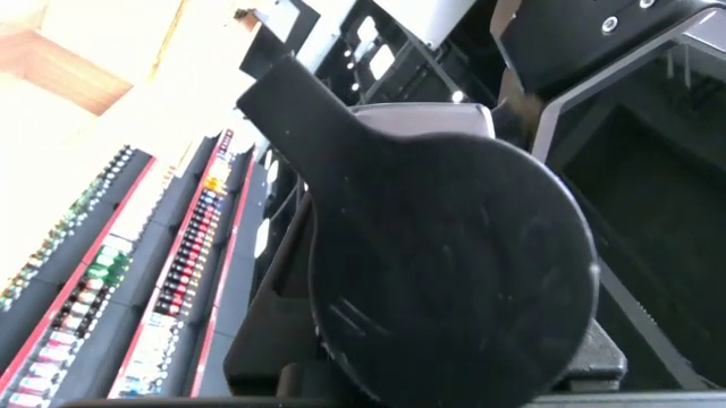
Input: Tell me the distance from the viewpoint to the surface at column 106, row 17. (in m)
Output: 0.855 meters.
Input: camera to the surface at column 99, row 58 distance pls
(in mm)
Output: 896 millimeters.
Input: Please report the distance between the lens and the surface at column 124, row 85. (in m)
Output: 0.934 meters.
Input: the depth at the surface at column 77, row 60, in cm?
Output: 88.8 centimeters.
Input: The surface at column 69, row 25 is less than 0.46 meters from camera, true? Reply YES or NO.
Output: NO.
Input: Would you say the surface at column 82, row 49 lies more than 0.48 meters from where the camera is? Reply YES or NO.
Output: YES.
